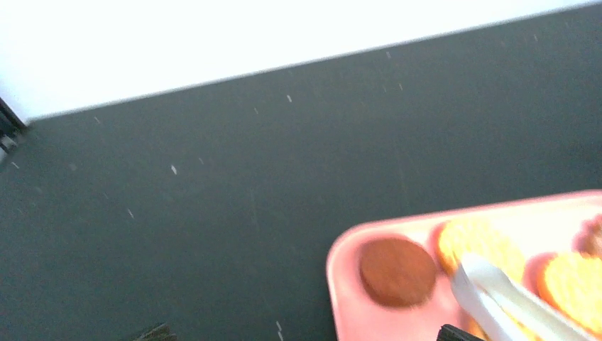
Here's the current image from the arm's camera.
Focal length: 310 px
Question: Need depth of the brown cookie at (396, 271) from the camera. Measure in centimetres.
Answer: ~18 centimetres

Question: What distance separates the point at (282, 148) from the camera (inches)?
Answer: ~12 inches

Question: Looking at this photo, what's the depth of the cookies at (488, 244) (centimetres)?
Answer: ~19 centimetres

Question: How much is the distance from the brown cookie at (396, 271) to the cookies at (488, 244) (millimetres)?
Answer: ~63 millimetres

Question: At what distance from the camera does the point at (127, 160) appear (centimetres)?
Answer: ~32 centimetres

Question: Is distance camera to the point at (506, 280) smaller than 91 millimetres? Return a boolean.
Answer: false

